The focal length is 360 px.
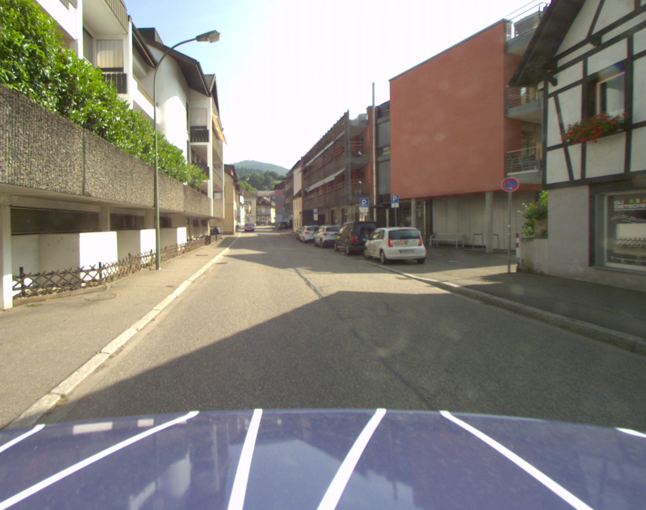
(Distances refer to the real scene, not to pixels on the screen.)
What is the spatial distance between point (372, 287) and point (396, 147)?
15.3m

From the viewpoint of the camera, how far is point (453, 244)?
929 inches

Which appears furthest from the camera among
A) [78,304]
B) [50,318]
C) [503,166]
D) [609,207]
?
[503,166]

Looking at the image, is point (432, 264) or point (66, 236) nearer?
point (66, 236)

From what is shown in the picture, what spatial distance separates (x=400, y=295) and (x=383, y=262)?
577 cm

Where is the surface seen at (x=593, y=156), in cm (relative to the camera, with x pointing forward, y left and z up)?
(934, -594, 228)

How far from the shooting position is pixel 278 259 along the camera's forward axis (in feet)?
54.8

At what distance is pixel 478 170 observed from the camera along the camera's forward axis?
18744mm

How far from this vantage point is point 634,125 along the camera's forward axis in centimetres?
837

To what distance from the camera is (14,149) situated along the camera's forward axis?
169 inches

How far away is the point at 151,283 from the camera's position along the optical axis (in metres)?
9.35

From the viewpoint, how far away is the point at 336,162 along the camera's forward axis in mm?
32337

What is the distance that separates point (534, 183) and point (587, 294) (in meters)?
9.88

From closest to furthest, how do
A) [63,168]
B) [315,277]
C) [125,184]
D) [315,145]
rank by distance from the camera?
1. [63,168]
2. [125,184]
3. [315,277]
4. [315,145]

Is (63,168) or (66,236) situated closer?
(63,168)

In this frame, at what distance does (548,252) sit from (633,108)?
3.85 meters

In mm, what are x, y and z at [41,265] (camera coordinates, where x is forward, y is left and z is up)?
(7399, 6492, -258)

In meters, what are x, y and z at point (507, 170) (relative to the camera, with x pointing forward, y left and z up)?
(17.61, -7.89, 3.82)

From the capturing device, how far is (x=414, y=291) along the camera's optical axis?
10224 mm

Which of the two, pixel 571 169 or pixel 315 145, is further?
pixel 315 145

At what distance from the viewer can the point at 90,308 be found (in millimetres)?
6743

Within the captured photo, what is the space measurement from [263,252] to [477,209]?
12.3m

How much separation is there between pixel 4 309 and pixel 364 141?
88.8 ft
